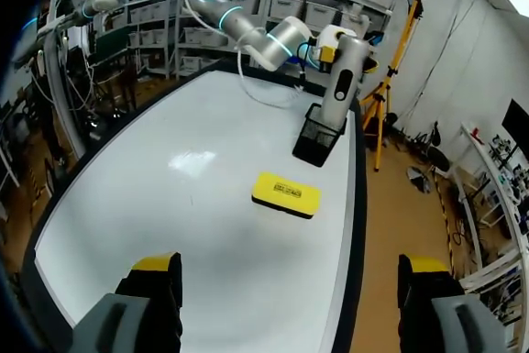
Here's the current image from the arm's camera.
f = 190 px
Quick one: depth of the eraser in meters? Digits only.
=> 0.310
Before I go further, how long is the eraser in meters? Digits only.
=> 0.108
